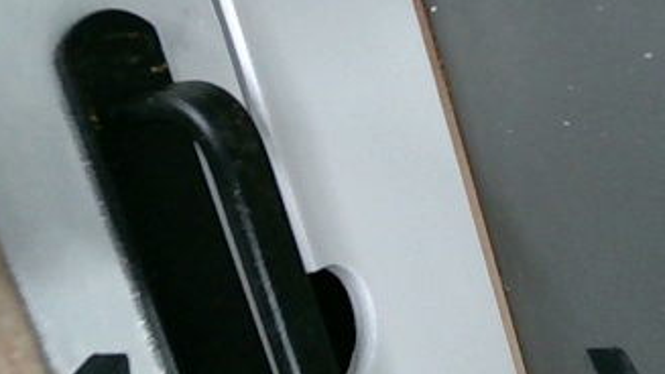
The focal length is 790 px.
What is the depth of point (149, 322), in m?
0.176
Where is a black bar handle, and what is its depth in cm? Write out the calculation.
Position in the image: (212, 238)
Endpoints: (155, 335), (310, 277)
Span in pixels = √((310 - 155)² + (335 - 277)²) = 165 px
True span ≈ 3.7 cm
Depth = focal length · true span / span in pixels = 790 · 3.7 / 165 = 17.7 cm
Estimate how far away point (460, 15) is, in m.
0.306
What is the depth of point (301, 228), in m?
0.219
